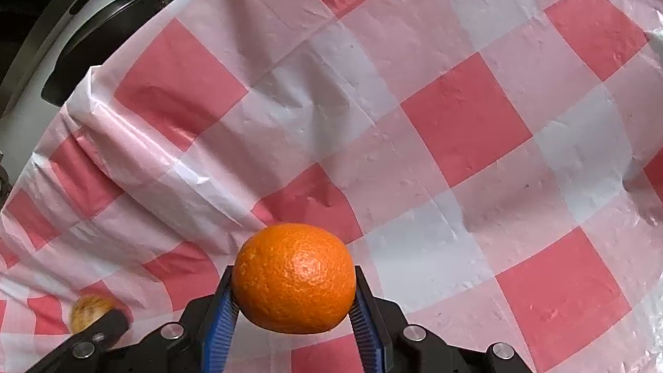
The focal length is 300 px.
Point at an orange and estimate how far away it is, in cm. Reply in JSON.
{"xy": [292, 278], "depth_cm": 8.9}
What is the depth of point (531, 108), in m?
0.117
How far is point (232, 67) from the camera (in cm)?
13.4
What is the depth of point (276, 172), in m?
0.172
